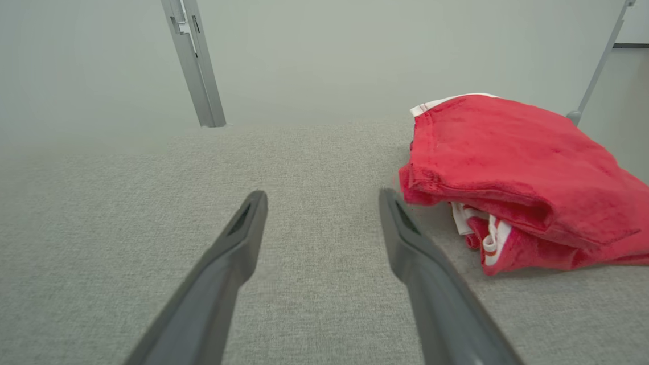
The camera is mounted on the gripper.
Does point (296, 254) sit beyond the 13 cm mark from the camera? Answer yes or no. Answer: yes
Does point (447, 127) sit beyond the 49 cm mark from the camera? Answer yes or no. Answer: no
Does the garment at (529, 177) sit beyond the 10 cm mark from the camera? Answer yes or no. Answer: yes
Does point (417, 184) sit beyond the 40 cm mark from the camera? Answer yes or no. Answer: no
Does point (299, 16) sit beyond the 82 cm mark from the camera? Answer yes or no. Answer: no
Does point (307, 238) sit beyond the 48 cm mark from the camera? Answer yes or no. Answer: no
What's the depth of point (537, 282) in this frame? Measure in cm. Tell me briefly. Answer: I'd estimate 19.9 cm.
